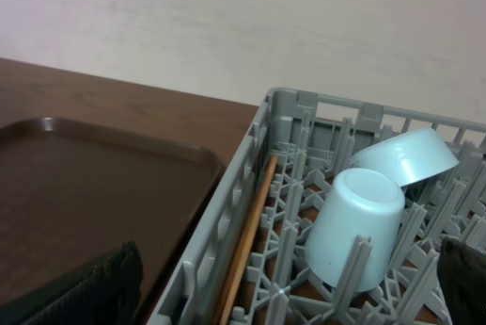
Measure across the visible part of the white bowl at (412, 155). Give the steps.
Physical size ~ 4.9 cm
Edge pixels: (396, 137), (413, 182)
Size in pixels = sqrt((413 - 396)**2 + (182 - 137)**2) = 48 px
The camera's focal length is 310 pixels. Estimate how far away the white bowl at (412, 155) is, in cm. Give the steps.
Distance = focal length * physical size / size in pixels = 310 * 4.9 / 48 = 31.6 cm
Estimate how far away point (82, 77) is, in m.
0.617
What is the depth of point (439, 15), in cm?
49.9
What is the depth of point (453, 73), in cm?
53.6
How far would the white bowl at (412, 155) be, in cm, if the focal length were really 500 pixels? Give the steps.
Distance = focal length * physical size / size in pixels = 500 * 4.9 / 48 = 51.0 cm
